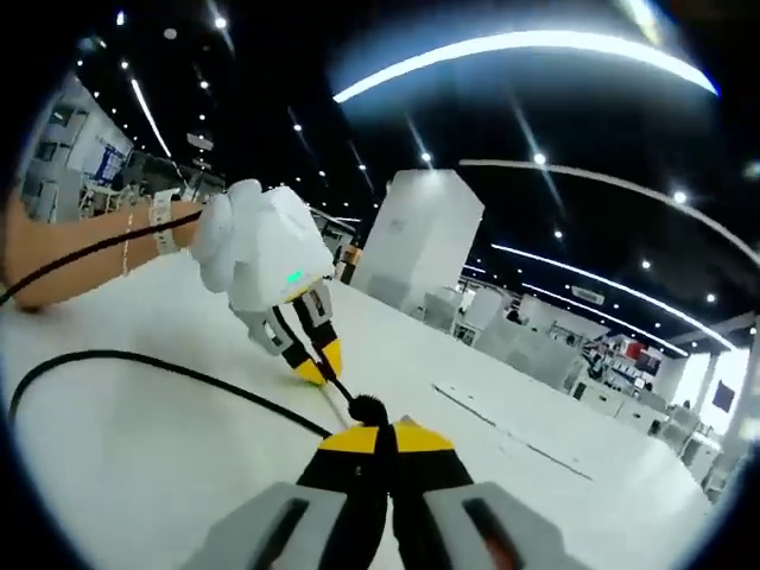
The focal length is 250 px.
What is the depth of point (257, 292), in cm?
12.6
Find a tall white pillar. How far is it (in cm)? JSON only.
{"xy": [420, 238], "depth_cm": 295.4}
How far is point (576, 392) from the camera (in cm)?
157.6
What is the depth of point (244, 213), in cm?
11.3
